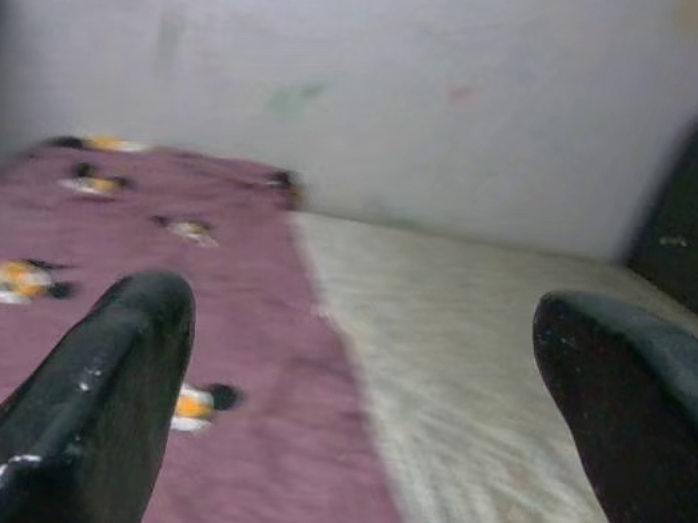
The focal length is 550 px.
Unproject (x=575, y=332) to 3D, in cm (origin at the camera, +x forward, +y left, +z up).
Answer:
(8.9, -3.7, -1.2)

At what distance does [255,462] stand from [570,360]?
1.844 ft

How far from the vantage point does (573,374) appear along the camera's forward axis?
3.55 inches

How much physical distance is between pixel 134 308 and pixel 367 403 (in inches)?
28.53

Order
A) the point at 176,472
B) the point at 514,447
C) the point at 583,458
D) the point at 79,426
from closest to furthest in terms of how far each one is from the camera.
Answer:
1. the point at 79,426
2. the point at 583,458
3. the point at 176,472
4. the point at 514,447

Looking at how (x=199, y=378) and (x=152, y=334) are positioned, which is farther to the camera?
(x=199, y=378)

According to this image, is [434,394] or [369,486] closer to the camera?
[369,486]

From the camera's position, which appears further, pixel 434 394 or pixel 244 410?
pixel 434 394

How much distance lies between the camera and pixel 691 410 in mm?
64

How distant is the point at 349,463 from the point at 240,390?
0.563 ft

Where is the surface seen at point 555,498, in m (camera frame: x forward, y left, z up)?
(0.706, -0.267, -0.307)

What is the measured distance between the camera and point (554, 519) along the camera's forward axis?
67.1 centimetres

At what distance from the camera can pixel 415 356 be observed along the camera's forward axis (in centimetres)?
92.0

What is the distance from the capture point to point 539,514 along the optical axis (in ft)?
2.202

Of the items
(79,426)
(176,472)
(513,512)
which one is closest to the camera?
(79,426)

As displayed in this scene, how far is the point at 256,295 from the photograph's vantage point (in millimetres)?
914

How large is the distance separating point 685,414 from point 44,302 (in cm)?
83.0

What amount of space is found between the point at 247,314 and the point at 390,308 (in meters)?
0.311

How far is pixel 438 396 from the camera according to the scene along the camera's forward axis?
0.835m

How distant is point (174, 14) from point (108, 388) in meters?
1.292

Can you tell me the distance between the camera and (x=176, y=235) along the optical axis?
1.009 m

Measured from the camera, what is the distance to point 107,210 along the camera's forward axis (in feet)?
3.318

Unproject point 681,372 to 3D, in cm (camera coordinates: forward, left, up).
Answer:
(6.8, -4.1, -1.4)
